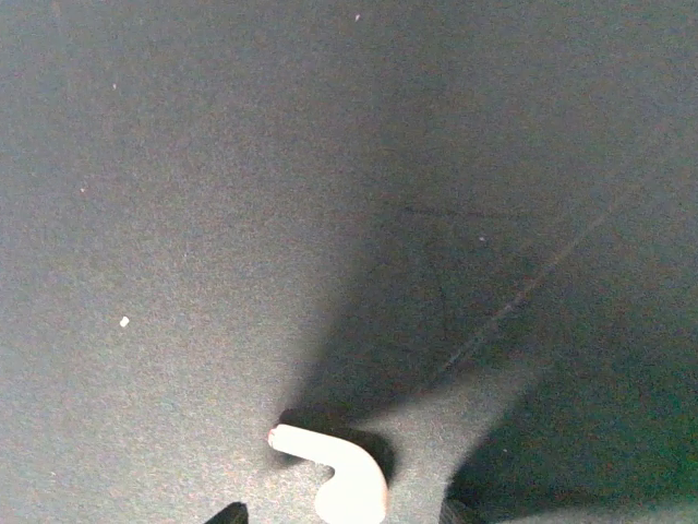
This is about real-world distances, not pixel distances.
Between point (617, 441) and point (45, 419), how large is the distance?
15.2 cm

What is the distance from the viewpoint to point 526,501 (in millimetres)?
105

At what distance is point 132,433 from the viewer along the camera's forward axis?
0.130m

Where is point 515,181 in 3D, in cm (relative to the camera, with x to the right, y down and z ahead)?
(3.2, -1.6, 9.3)

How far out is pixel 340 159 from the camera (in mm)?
101

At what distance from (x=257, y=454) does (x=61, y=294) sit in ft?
0.228

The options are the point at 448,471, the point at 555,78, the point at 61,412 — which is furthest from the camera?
the point at 61,412

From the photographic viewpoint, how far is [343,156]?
0.330ft

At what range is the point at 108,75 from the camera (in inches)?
4.35

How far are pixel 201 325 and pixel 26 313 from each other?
0.057 m

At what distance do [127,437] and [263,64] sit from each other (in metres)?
0.107

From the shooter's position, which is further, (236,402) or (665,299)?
(236,402)

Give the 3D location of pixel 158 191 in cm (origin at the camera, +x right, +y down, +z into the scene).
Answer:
(-4.6, -1.7, 11.3)

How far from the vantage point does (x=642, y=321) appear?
0.093 meters

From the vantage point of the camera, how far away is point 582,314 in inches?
3.75

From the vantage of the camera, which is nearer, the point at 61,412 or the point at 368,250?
the point at 368,250

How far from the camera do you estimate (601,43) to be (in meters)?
0.086

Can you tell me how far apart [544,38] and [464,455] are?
8.7 centimetres

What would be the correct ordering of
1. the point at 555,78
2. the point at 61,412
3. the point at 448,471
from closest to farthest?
the point at 555,78 < the point at 448,471 < the point at 61,412

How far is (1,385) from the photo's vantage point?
139 millimetres

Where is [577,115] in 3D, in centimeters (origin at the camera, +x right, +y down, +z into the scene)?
(4.2, -2.7, 8.9)

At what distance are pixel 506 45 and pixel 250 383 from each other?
0.094 m

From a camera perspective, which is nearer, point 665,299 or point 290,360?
point 665,299
